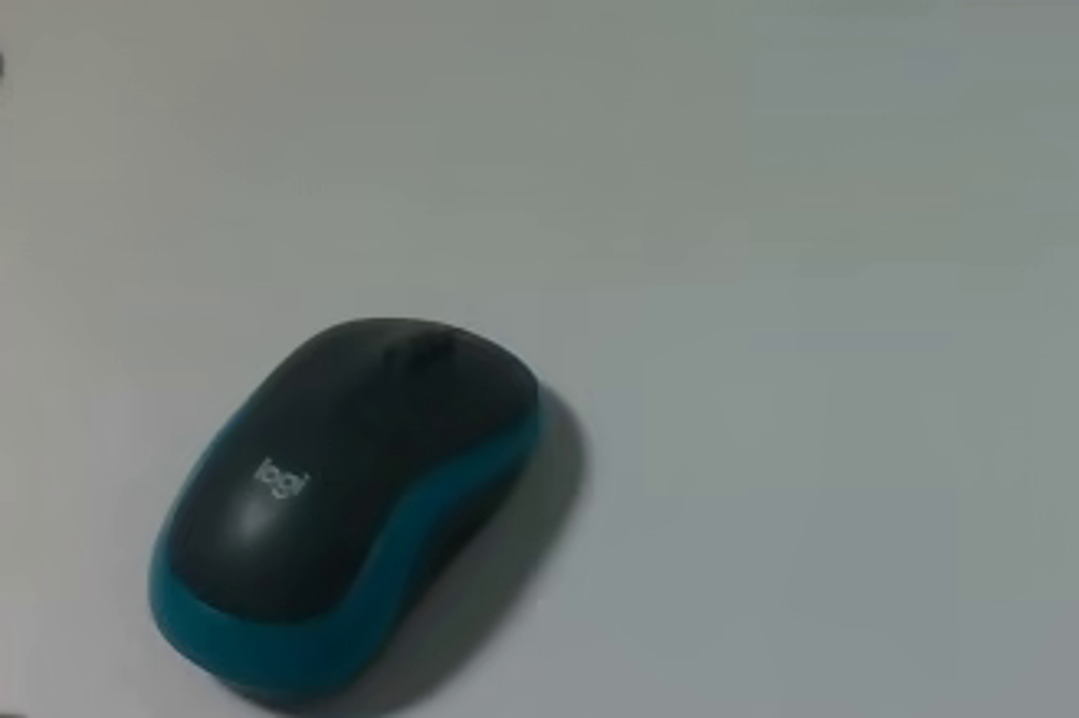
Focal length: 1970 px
Q: Measure longest side of the mouse at column 346, row 509. Give it in centimetres.
A: 9.4
Q: distance from camera to the mouse at column 346, row 509, in centimetres?
A: 39.9
Q: I'm curious how wide the mouse at column 346, row 509 is. Give it in centimetres.
A: 5.5
